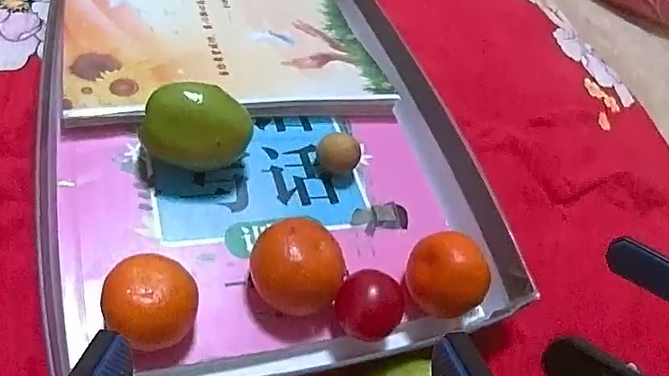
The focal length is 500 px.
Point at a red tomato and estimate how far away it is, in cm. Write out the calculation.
Position in the image: (369, 303)
Endpoints: (354, 337), (386, 273)
Apparent size = √((386 - 354)² + (337 - 273)²) = 72 px
True size ≈ 3.1 cm
Distance from the camera = focal length · true size / apparent size = 500 · 3.1 / 72 = 21.5 cm
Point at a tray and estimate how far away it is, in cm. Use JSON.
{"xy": [457, 141], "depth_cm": 28.0}
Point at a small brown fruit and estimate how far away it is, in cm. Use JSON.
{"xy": [338, 151], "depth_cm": 25.9}
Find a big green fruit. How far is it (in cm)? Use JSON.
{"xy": [196, 127], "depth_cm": 21.9}
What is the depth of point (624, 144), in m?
0.376
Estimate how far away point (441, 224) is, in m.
0.276
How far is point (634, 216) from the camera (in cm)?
34.0
